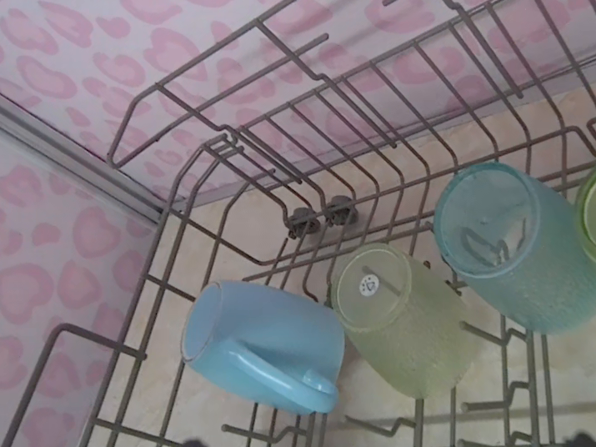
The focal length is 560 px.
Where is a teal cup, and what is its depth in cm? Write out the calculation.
Location: (514, 255)
Edge pixels: (481, 297), (565, 198)
Apparent size = √((565 − 481)² + (297 − 198)²) = 130 px
Physical size ≈ 6.4 cm
Distance from the camera = focal length × physical size / apparent size = 560 × 6.4 / 130 = 27.6 cm
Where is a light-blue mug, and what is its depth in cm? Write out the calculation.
Location: (262, 345)
Edge pixels: (186, 323), (341, 367)
Apparent size = √((341 − 186)² + (367 − 323)²) = 161 px
Physical size ≈ 12.1 cm
Distance from the camera = focal length × physical size / apparent size = 560 × 12.1 / 161 = 42.1 cm
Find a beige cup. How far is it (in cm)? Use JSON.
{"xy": [400, 333], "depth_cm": 33.3}
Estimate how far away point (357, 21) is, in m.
0.542
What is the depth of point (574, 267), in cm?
30.1
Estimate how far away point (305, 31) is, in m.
0.564
